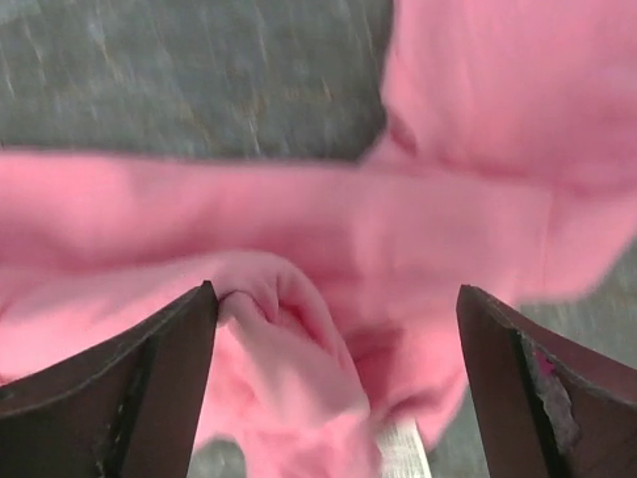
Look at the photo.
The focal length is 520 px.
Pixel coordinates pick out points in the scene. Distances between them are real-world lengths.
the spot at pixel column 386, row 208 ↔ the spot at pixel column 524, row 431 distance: 119 millimetres.
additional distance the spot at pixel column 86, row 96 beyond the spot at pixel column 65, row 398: 151 millimetres.
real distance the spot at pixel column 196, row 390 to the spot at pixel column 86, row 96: 156 millimetres.
